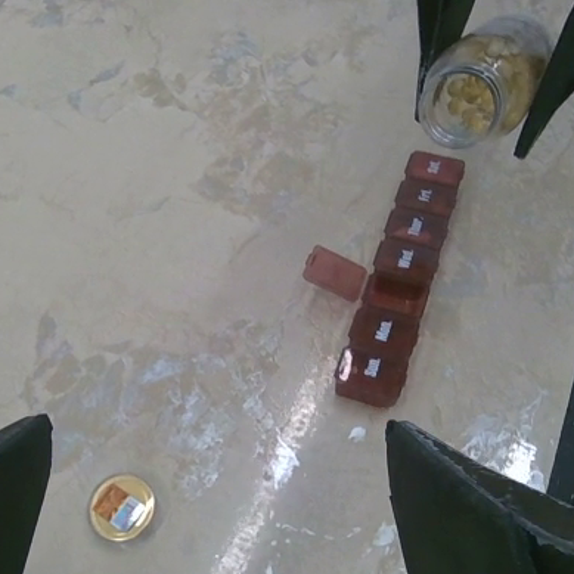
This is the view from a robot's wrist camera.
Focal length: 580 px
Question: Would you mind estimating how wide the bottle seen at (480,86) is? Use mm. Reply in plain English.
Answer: Approximately 48 millimeters.

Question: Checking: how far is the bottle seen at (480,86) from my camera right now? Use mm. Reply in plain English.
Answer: Roughly 256 millimeters from the viewpoint.

